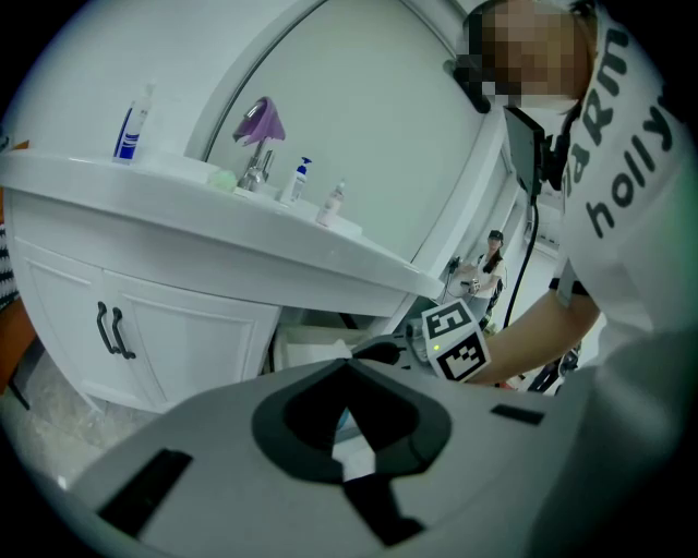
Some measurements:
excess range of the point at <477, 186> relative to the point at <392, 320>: 0.60 m
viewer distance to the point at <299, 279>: 0.24 m
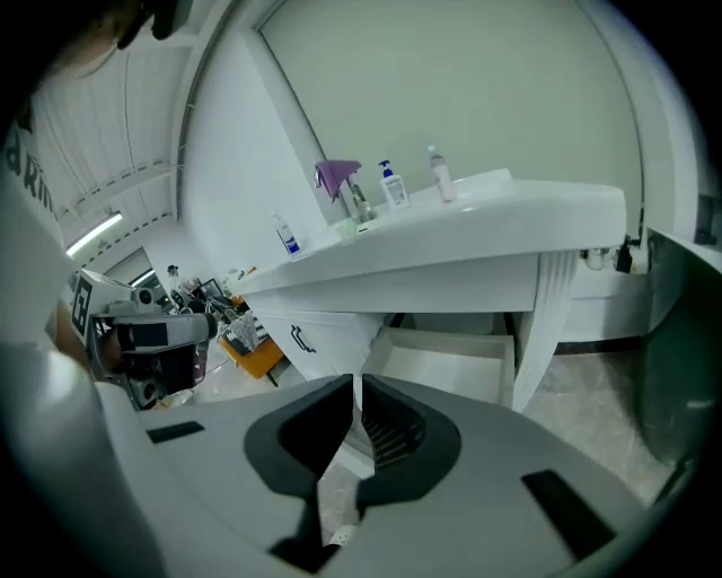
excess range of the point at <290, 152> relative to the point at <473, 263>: 0.50 m
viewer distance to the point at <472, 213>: 0.12 m
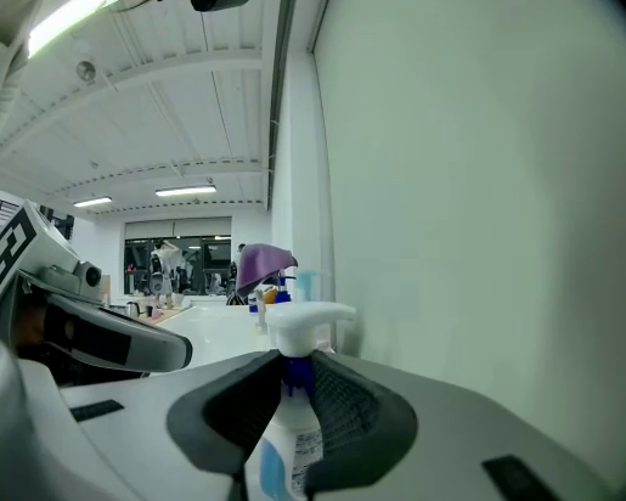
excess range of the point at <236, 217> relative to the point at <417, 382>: 4.37 m
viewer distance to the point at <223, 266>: 4.32 m
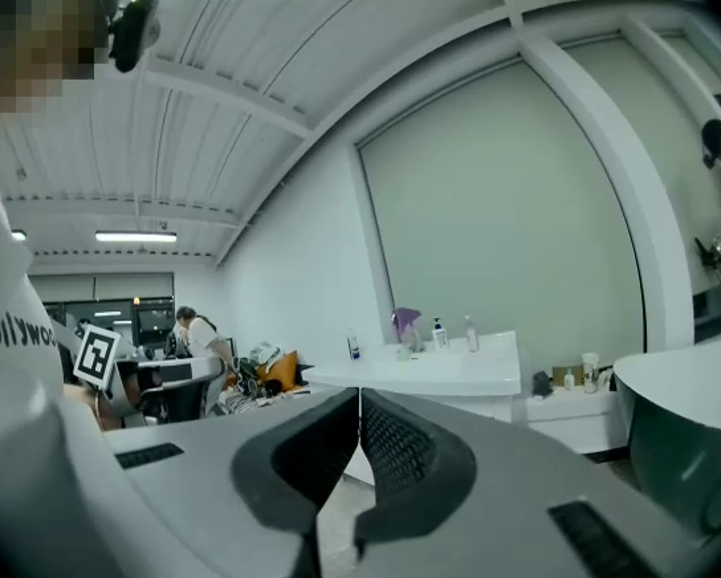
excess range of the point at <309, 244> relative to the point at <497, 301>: 0.81 m
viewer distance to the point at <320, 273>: 1.72 m
